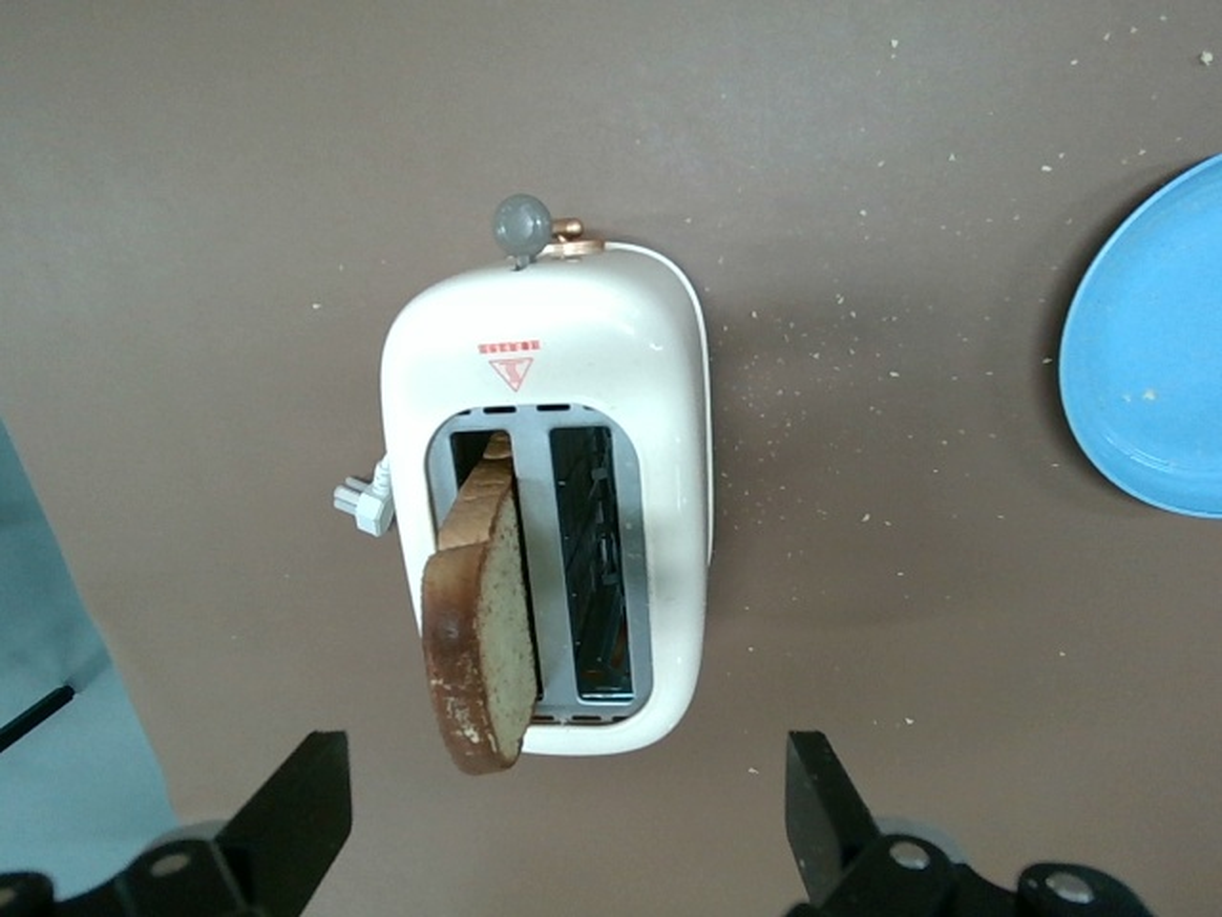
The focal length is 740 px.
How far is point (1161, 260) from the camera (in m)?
0.383
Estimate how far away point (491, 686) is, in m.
0.265
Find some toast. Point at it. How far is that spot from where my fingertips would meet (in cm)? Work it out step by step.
Where the fingertips would meet: pixel (571, 746), depth ~ 16.4 cm
Toast: pixel (487, 633), depth ~ 26.3 cm
Ahead = object depth - fingertip depth = 26.3 - 16.4 = 9.9 cm
Right of the fingertips ~ -3.6 cm
Down from the fingertips ~ -0.3 cm
Straight-line distance = sqrt(ahead**2 + right**2 + down**2) = sqrt(9.9**2 + (-3.6)**2 + (-0.3)**2) = 10.5 cm
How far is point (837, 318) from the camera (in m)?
0.421
